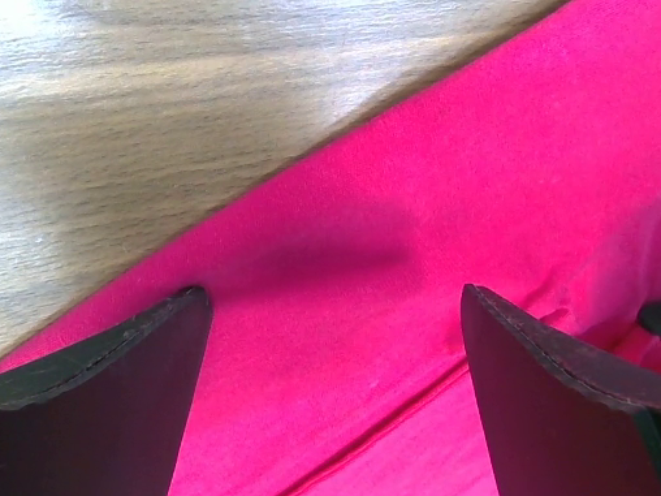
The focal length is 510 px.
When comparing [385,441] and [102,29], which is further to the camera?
[385,441]

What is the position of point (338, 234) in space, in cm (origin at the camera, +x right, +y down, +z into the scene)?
(0.3, -0.4, 15.4)

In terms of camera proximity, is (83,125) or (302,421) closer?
(83,125)

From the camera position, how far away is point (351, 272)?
0.16m

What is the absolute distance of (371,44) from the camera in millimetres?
135

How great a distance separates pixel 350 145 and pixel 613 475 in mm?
105

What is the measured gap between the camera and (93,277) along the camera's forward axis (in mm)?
142

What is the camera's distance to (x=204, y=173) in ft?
0.45

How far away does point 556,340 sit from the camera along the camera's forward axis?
9.6 centimetres

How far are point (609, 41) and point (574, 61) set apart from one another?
13 mm

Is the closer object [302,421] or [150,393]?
[150,393]

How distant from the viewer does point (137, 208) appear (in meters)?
0.14

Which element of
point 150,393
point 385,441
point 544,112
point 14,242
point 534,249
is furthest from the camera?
point 385,441

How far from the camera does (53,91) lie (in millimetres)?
118

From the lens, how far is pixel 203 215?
0.470 ft

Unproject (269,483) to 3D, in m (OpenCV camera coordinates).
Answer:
(-0.023, 0.090, 0.197)

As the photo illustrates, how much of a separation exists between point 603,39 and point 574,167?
4.1 cm

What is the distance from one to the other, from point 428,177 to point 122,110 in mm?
86

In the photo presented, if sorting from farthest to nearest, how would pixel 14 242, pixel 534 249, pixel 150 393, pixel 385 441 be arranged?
pixel 385 441 > pixel 534 249 > pixel 14 242 > pixel 150 393

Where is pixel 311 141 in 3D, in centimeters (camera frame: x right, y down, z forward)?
(-0.5, -3.0, 14.3)

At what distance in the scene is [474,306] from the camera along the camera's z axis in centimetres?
13.1

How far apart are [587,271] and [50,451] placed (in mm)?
187

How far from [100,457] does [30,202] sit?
0.232ft
